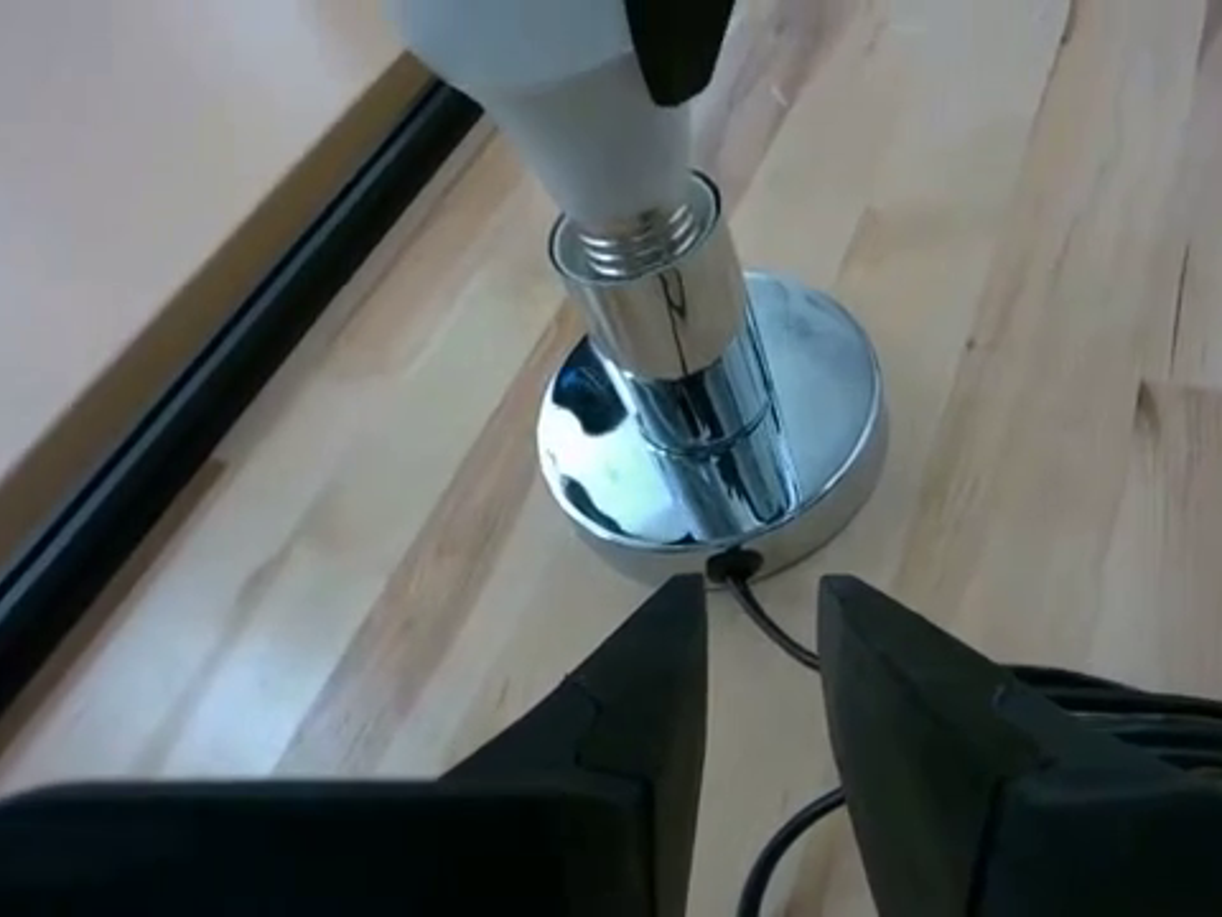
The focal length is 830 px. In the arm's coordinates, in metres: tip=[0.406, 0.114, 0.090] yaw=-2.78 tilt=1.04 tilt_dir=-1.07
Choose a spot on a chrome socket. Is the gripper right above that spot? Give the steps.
Chrome socket: pixel (683, 411)
Where the gripper would land: (832, 808)
Error right in the image ≈ -0.023 m
Error up in the image ≈ 0.081 m
Image right, in the arm's axes = (cos(yaw), sin(yaw)) = (cos(-2.78), sin(-2.78)) = (-0.935, -0.354)
Image up, in the arm's axes = (-sin(yaw), cos(yaw)) = (0.354, -0.935)
Move = error right × image right + error up × image up = -0.023 × (-0.935, -0.354) + 0.081 × (0.354, -0.935) = (0.050, -0.068) m
Goal = tip + move = (0.406, 0.114) + (0.050, -0.068) = (0.456, 0.046) m
Length of the move = √(0.050² + (-0.068)²) = 0.084 m
Lined up (within 0.02 m)? 0.084 ≥ 0.02, so no
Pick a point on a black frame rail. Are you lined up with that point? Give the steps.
Black frame rail: pixel (176, 434)
Where the gripper would land: (832, 808)
Error right in the image ≈ -0.211 m
Error up in the image ≈ 0.132 m
Image right, in the arm's axes = (cos(yaw), sin(yaw)) = (cos(-2.78), sin(-2.78)) = (-0.935, -0.354)
Image up, in the arm's axes = (-sin(yaw), cos(yaw)) = (0.354, -0.935)
Move = error right × image right + error up × image up = -0.211 × (-0.935, -0.354) + 0.132 × (0.354, -0.935) = (0.244, -0.049) m
Goal = tip + move = (0.406, 0.114) + (0.244, -0.049) = (0.650, 0.065) m
Length of the move = √(0.244² + (-0.049)²) = 0.249 m
Lined up (within 0.02 m)? 0.249 ≥ 0.02, so no
